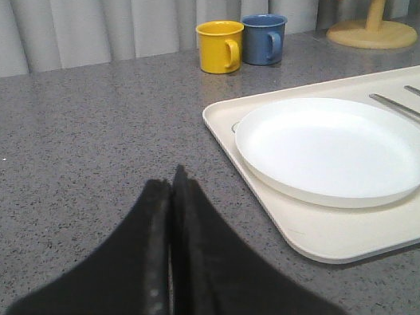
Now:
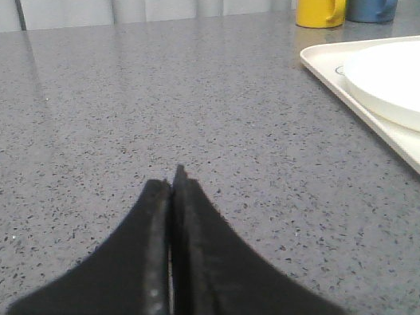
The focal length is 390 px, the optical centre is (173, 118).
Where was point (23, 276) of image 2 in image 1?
out of view
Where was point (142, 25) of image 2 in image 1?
[58, 74]
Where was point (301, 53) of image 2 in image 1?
[203, 113]
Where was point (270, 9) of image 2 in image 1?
[178, 49]
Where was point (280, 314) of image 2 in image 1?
on the gripper
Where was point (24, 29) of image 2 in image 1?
out of view
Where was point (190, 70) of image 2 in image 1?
[108, 134]
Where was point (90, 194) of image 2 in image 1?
hidden
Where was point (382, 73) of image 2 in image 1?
[267, 131]
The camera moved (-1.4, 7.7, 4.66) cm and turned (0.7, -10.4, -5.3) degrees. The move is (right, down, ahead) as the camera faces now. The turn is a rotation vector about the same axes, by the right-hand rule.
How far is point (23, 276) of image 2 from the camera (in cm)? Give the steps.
Same point in image 1: out of view, so can't triangulate
Depth ≈ 19.2 cm
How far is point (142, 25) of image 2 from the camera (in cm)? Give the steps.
Same point in image 1: (58, 74)
Lens distortion: small
Corrected for the turn = (58, 74) rotated by (-0.7, 10.4, 5.3) degrees = (136, 73)
Disparity in y = 73 - 25 = 48 px
Pixels from centre = 73 - 118 = -45 px
Depth = (focal length × move down - pixels from centre × move ahead) / disparity = (390 × 7.7 - (-45) × 4.66) / 48 = (3003 - (-209.7)) / 48 = 3212.7 / 48 = 66.9 cm
